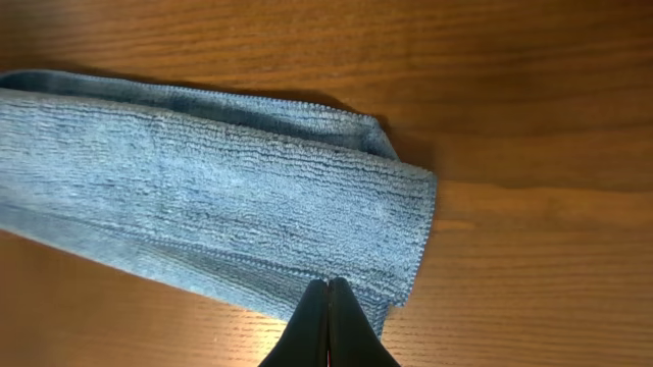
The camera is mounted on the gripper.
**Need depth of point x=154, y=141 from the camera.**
The range from the camera to point x=154, y=141 is 179 millimeters.

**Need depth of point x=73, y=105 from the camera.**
The range from the camera to point x=73, y=105 is 183 millimeters.

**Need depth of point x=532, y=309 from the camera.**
The range from the camera to point x=532, y=309 is 164 millimeters.

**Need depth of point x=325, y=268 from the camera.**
The range from the camera to point x=325, y=268 is 178 millimeters.

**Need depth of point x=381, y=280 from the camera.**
The range from the camera to point x=381, y=280 is 171 millimeters.

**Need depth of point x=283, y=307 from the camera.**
The range from the camera to point x=283, y=307 is 180 millimeters.

